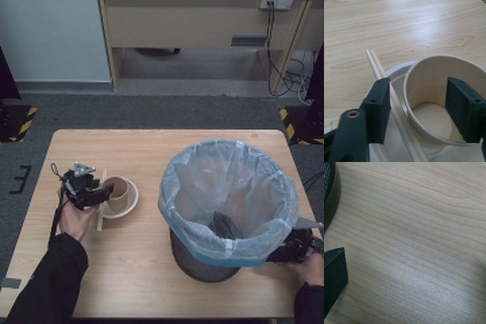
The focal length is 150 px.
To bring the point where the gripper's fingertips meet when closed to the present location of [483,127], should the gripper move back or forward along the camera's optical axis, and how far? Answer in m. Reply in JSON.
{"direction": "back", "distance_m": 0.040}

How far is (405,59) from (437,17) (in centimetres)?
14.0

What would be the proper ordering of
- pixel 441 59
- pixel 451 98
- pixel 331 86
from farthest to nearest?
pixel 331 86 > pixel 441 59 > pixel 451 98

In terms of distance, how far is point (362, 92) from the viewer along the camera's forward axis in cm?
19.3

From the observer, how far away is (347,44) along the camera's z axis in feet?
0.77

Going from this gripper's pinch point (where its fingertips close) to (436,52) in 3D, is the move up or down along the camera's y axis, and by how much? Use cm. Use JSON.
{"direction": "up", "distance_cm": 5.4}

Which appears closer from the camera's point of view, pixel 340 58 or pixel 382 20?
pixel 340 58

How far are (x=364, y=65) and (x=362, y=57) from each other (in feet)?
0.05

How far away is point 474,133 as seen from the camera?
76mm

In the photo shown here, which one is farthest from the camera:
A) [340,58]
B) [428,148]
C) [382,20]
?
[382,20]

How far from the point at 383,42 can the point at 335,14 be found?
119 mm

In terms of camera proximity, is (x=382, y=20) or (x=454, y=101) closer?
(x=454, y=101)

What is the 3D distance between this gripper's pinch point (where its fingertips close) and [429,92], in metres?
0.07

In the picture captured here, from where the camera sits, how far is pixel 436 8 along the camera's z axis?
1.064 feet

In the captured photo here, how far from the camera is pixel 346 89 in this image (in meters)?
0.19

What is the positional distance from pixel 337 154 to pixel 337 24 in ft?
0.88

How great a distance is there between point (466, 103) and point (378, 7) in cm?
29.4

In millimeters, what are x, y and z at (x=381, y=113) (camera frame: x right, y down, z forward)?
(-12, 17, 74)

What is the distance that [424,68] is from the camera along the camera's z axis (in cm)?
12.2

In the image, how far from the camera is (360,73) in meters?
0.21

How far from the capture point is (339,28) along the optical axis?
25.5 centimetres

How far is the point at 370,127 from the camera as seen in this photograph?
7.4 cm

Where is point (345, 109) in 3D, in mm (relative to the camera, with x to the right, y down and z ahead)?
(-72, 34, 178)

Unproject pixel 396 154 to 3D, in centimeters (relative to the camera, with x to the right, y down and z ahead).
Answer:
(-0.9, 7.5, 14.9)

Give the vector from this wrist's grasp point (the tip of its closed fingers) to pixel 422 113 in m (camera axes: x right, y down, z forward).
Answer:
(0.012, 0.034, 0.069)
